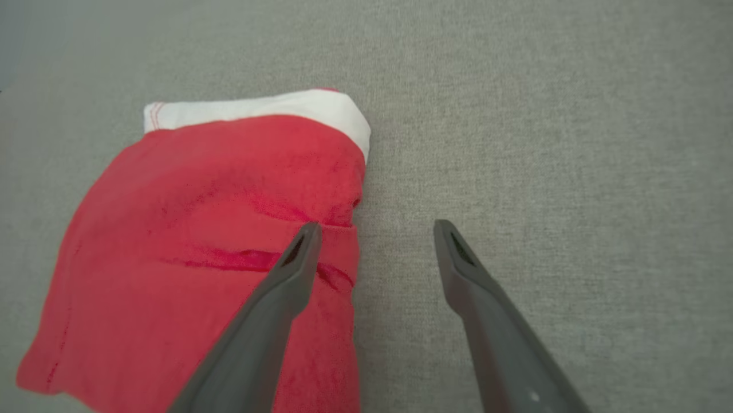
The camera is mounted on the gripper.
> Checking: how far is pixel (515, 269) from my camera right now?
about 0.122 metres
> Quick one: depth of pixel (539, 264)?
about 0.120 metres
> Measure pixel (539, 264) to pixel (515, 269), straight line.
about 0.010 metres
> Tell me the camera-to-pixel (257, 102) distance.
about 0.134 metres
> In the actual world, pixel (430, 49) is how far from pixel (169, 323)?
about 0.191 metres
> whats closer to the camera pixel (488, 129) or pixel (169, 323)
pixel (169, 323)
